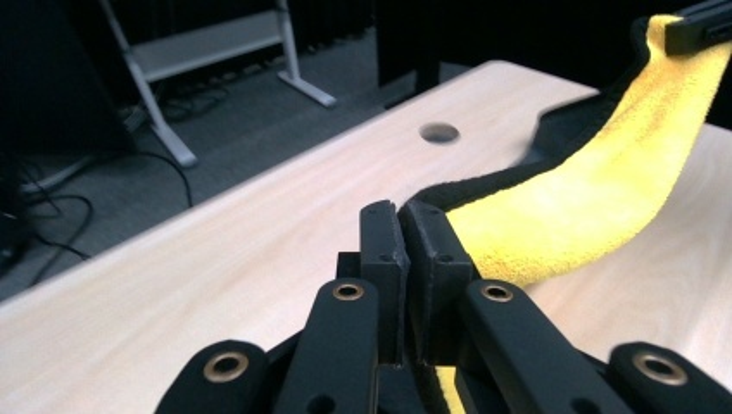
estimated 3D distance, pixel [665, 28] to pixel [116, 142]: 68.3 inches
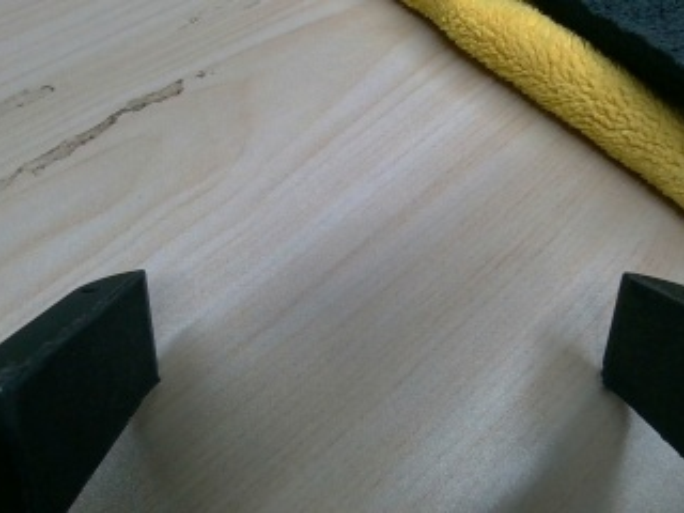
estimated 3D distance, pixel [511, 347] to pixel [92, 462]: 3.2 inches
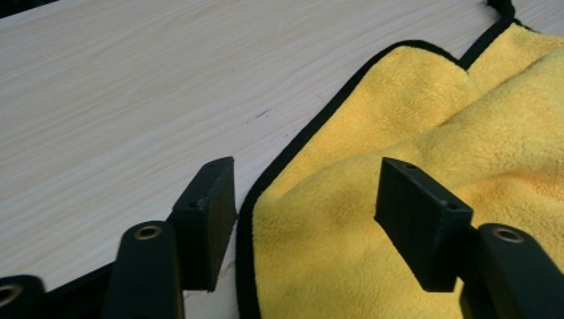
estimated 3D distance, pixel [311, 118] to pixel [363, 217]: 3.2 inches
